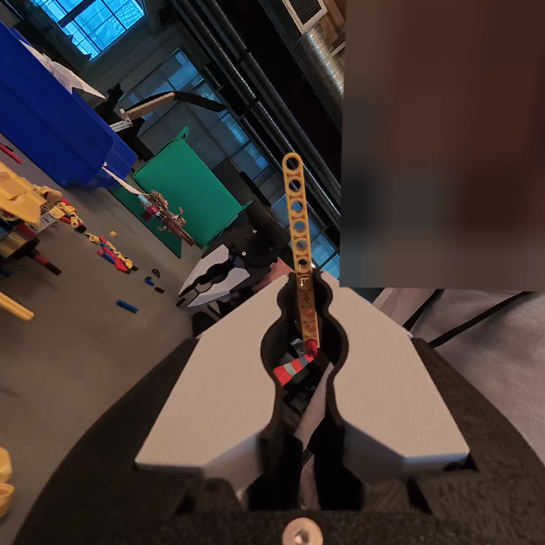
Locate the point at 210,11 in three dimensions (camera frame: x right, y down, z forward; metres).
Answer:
(-0.826, -3.636, 5.326)

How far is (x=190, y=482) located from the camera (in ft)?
0.195

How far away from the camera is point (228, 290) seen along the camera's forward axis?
0.511 metres

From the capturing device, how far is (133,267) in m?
0.477

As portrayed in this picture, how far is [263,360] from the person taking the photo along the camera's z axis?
0.087 metres

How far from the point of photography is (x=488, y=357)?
0.286 m

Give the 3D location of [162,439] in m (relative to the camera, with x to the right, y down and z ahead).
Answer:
(-0.022, 0.034, 0.068)

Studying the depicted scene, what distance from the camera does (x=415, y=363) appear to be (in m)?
0.081

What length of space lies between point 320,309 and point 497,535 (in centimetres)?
8.9

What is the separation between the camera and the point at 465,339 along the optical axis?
0.315 m

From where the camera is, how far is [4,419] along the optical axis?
157 mm

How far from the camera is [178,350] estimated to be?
9.2 cm

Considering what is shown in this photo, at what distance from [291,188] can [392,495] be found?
113 millimetres

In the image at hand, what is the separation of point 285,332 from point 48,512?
0.065 m

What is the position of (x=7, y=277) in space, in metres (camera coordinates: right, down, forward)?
(-0.173, 0.006, 0.247)

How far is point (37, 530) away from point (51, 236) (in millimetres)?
359

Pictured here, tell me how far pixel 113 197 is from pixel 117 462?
0.808m
